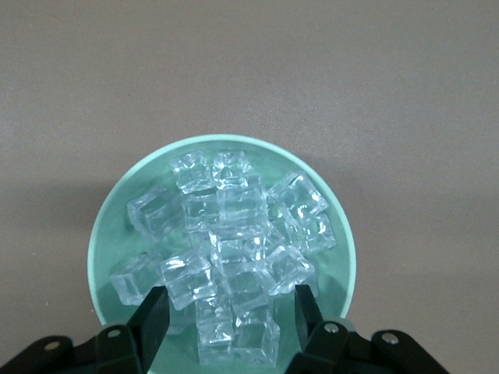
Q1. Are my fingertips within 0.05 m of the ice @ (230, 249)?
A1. yes

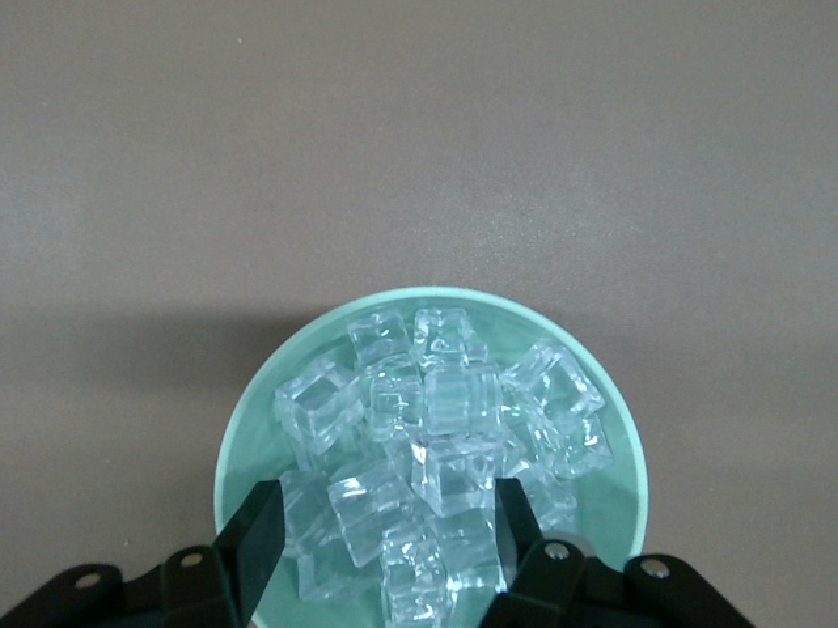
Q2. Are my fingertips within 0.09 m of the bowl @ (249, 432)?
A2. yes

